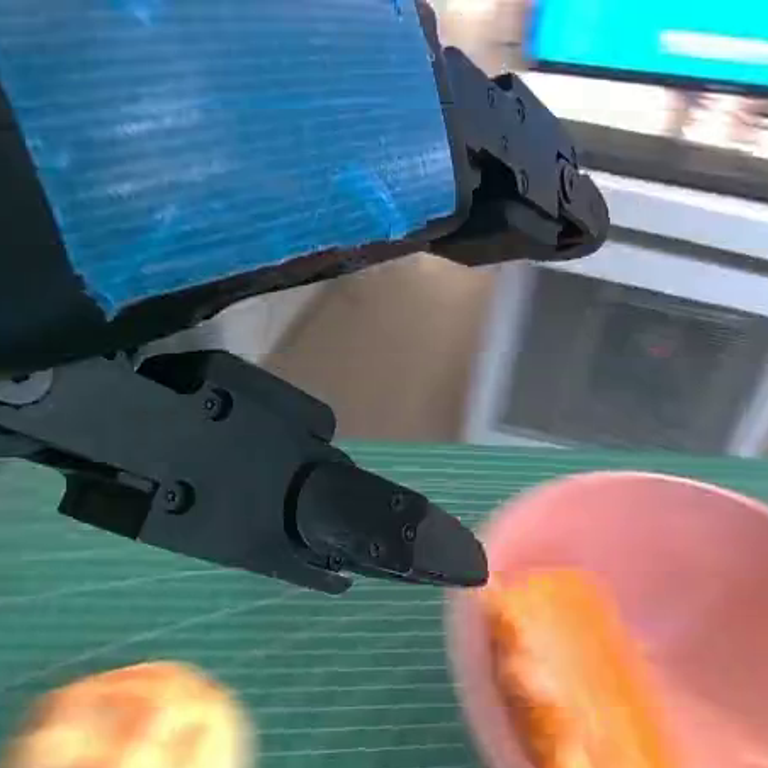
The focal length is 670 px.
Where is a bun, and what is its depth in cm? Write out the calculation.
Location: (146, 738)
Endpoints: (16, 739), (252, 739)
Apparent span = 252 − 16 = 236 px
Physical span ≈ 8.6 cm
Distance from the camera = focal length × physical span / apparent span = 670 × 8.6 / 236 = 24.4 cm
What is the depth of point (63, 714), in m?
0.23
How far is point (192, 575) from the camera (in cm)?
33.9
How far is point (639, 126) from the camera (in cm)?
111.7
